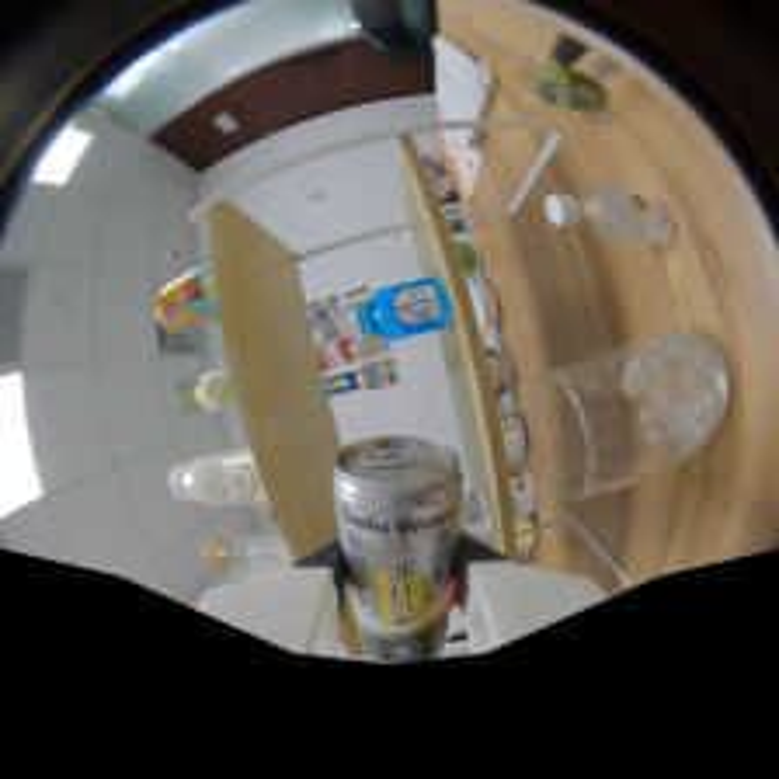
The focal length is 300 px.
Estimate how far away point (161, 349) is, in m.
1.661
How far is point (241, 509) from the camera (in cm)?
215.7
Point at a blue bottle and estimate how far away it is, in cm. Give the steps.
Position in the image: (415, 307)
Edges: (398, 285), (410, 333)
Span in pixels = √((410 - 398)² + (333 - 285)²) = 49 px
True span ≈ 3.5 cm
Distance from the camera = focal length · true span / span in pixels = 300 · 3.5 / 49 = 21.4 cm
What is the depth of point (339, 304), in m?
2.021
